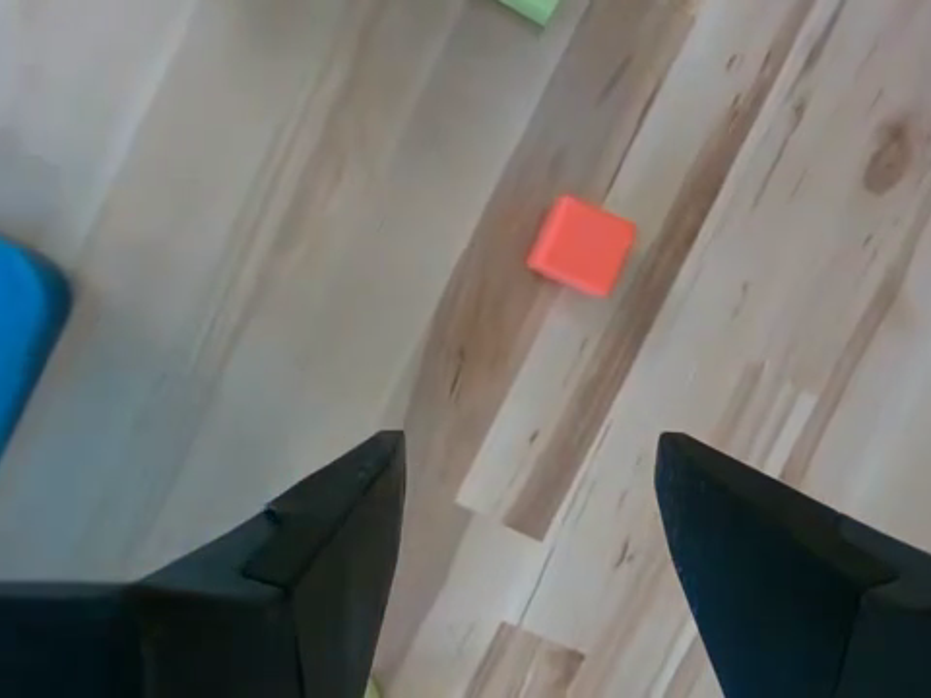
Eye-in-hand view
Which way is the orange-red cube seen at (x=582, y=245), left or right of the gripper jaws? right
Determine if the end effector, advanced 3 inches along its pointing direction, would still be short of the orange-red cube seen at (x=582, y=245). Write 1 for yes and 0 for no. 1
